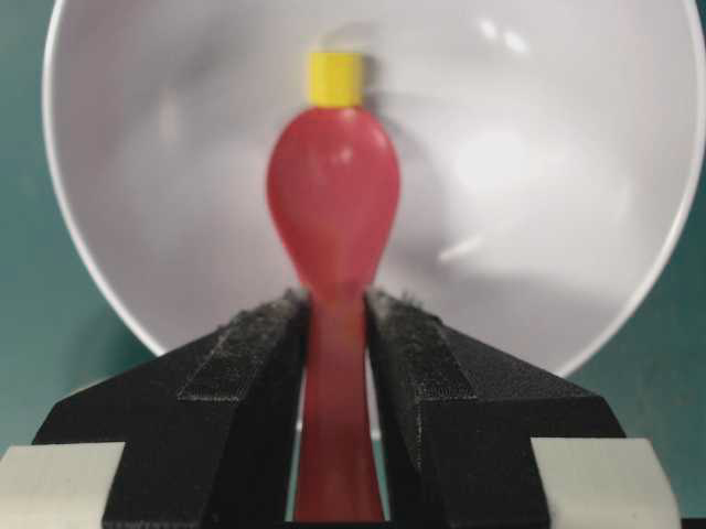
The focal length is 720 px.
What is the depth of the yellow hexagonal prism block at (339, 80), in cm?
20.6
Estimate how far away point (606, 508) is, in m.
0.071
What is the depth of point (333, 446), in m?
0.143
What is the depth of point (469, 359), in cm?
10.3
